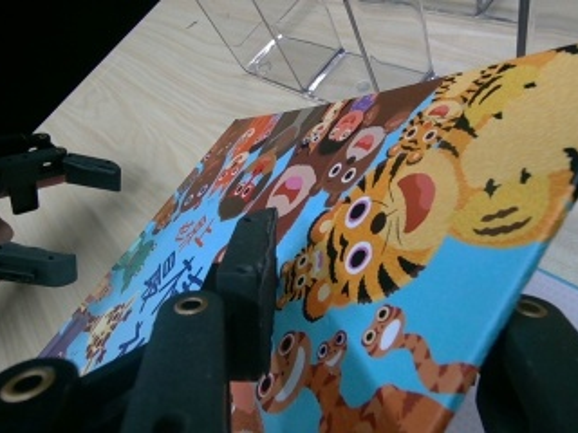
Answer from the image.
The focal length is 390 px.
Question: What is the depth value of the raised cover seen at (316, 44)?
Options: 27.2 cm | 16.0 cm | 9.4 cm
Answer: 27.2 cm

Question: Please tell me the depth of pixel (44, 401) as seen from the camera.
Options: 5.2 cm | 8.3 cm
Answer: 5.2 cm

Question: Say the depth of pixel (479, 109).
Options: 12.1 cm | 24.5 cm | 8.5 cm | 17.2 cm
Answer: 8.5 cm

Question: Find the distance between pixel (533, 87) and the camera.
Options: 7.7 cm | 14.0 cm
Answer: 7.7 cm

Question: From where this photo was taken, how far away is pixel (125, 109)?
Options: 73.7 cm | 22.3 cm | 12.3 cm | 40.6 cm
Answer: 40.6 cm

